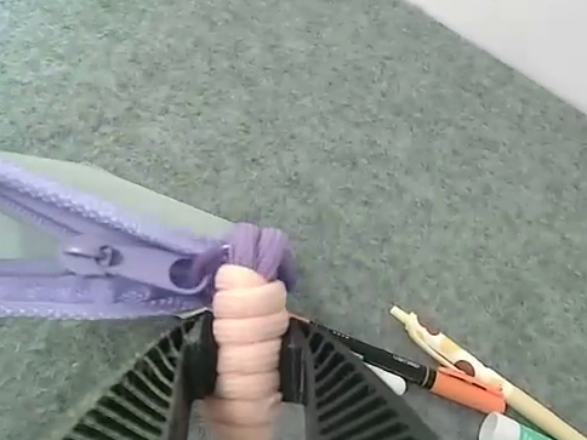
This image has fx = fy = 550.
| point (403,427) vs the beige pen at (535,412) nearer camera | point (403,427) |
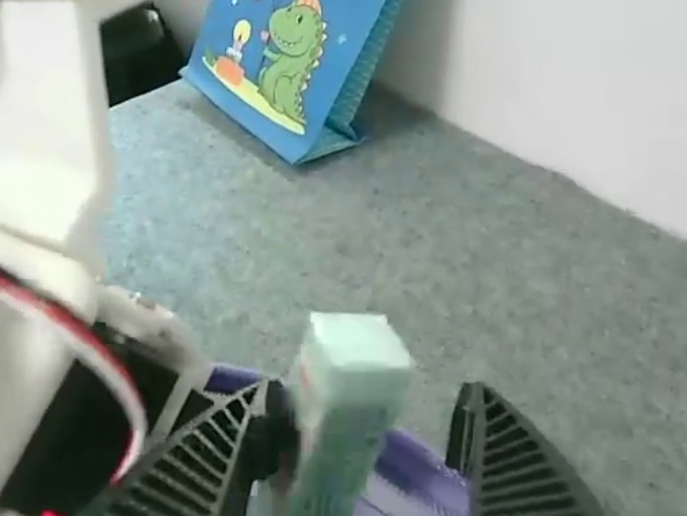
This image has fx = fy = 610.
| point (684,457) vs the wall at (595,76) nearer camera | point (684,457) |
